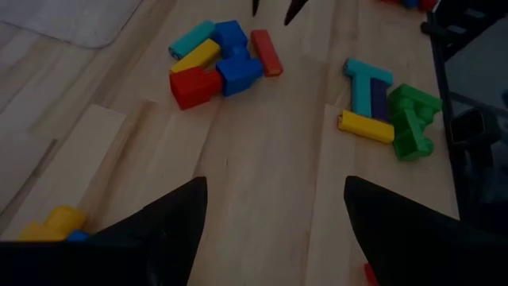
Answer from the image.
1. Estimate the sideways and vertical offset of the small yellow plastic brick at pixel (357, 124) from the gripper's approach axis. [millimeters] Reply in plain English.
The alignment correction needed for the small yellow plastic brick at pixel (357, 124) in the end effector's frame is 124 millimeters to the right and 35 millimeters down.
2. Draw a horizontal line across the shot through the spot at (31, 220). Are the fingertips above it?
Yes.
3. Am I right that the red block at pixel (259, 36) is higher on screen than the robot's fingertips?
Yes.
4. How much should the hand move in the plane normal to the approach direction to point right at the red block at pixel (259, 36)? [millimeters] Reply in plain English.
To line the gripper up with the red block at pixel (259, 36) in its own frame, it should move 6 millimeters to the left and 76 millimeters up.
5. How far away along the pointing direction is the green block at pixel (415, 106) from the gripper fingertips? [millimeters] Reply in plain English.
The gripper's remaining advance to be level with the green block at pixel (415, 106) is 266 millimeters.
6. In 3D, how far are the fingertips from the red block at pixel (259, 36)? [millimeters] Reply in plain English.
The gap from the gripper tips to the red block at pixel (259, 36) is around 315 millimeters.
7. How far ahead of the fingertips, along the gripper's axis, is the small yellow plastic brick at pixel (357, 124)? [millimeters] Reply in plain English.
Along the gripper's pointing direction, the small yellow plastic brick at pixel (357, 124) lies ahead of the fingertips by 234 millimeters.
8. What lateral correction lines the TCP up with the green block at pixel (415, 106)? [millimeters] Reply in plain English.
To be in line with the green block at pixel (415, 106), the fingertips should slide 216 millimeters to the right.
